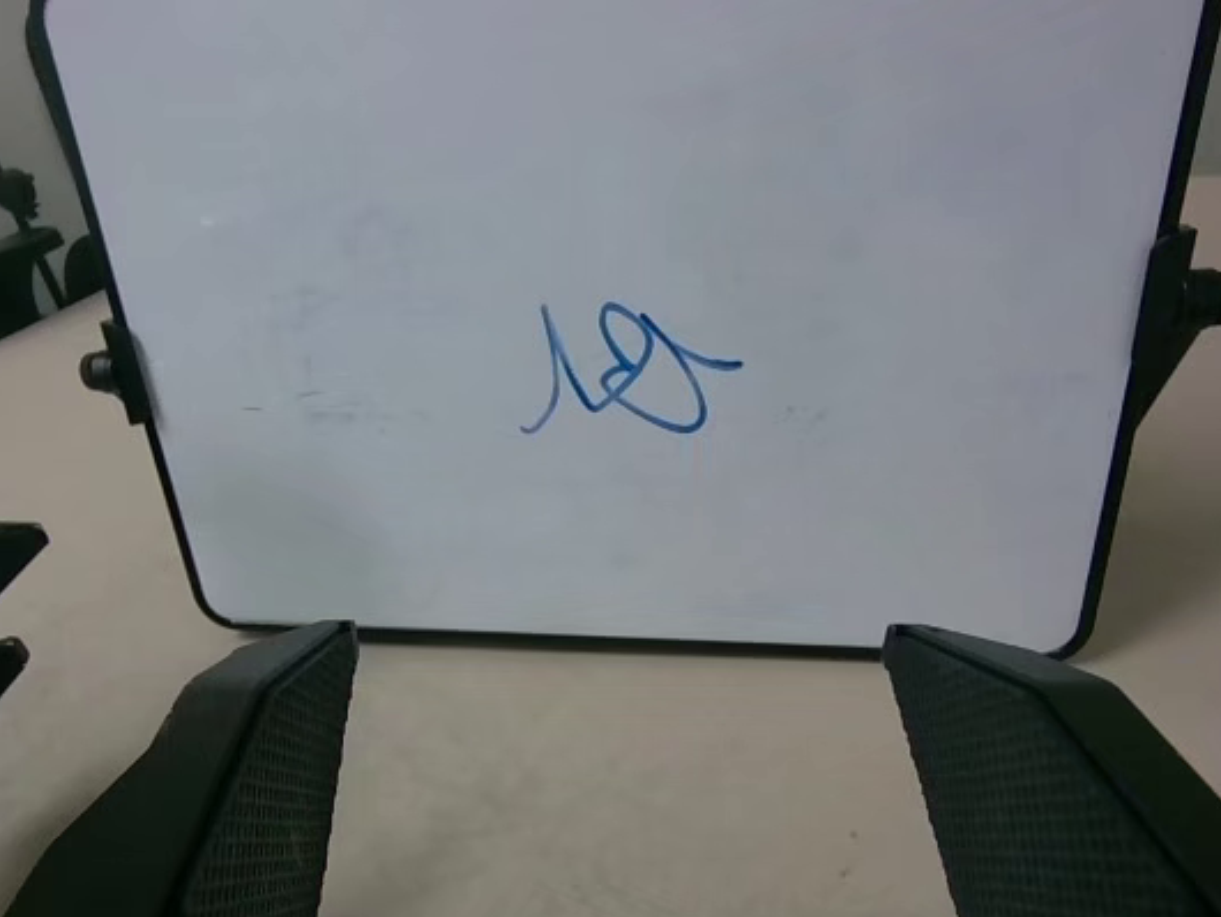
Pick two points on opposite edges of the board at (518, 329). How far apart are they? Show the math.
Actual size ≈ 29.4 cm
Edges: (104, 329), (1203, 329)
Size in pixels = 1203 − 104 = 1099 px
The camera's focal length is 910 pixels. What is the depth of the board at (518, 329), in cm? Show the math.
Depth = focal length × actual size / size in pixels = 910 × 29.4 / 1099 = 24.3 cm
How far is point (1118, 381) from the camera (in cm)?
21.9
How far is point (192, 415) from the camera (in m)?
0.281
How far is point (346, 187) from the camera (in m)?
0.238
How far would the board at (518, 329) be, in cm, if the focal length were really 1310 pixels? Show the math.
Depth = focal length × actual size / size in pixels = 1310 × 29.4 / 1099 = 35.0 cm
